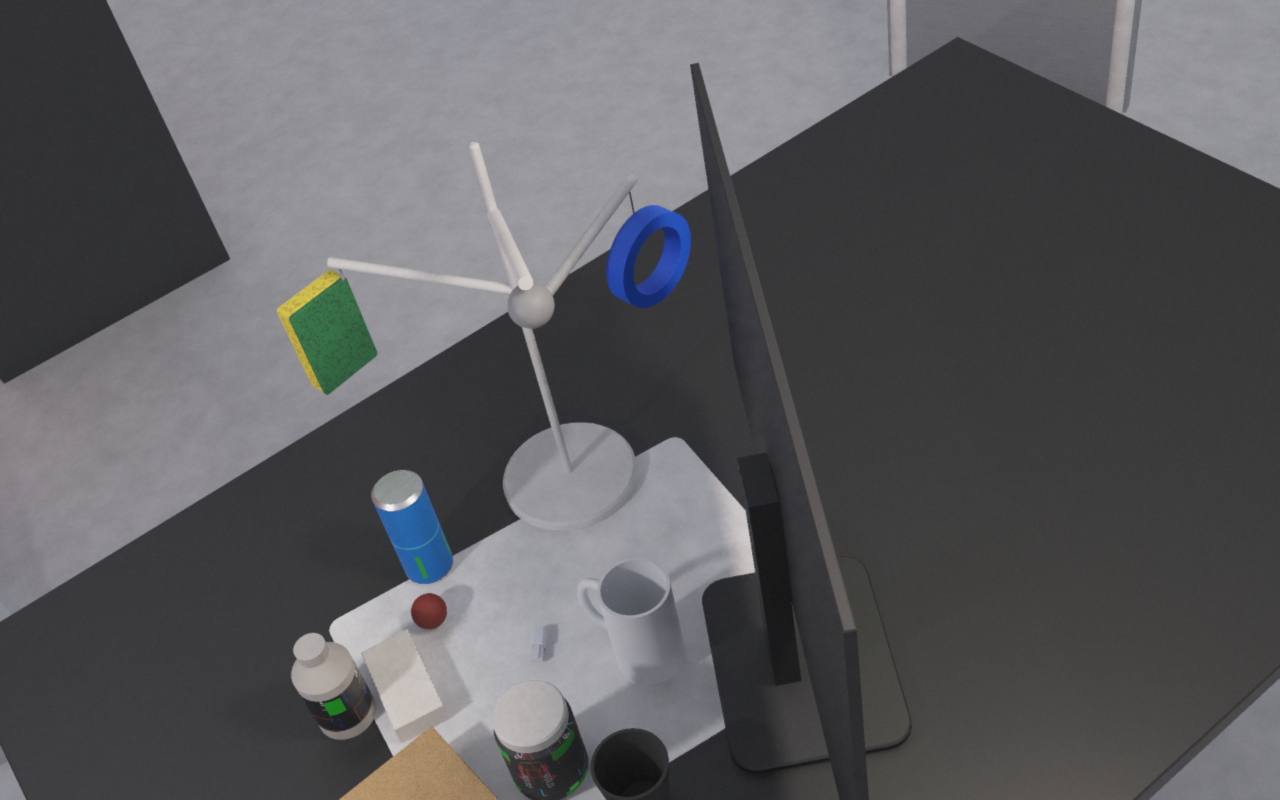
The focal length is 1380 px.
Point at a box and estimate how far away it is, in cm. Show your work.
Position in the image: (404, 686)
Edges: (380, 697), (428, 675)
Size in the image = √((428 − 380)² + (697 − 675)²) = 53 px
Physical size ≈ 5.1 cm
Distance = focal length × physical size / size in the image = 1380 × 5.1 / 53 = 132.8 cm
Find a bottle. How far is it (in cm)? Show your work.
Position in the image: (332, 687)
Edges: (303, 700), (358, 669)
Size in the image = √((358 − 303)² + (700 − 669)²) = 63 px
Physical size ≈ 5.7 cm
Distance = focal length × physical size / size in the image = 1380 × 5.7 / 63 = 124.9 cm
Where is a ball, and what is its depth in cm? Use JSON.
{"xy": [428, 611], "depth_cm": 141.2}
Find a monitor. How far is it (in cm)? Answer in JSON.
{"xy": [788, 562], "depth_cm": 117.9}
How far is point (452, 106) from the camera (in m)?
3.627
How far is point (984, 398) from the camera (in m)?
1.540
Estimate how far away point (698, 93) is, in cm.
117.1
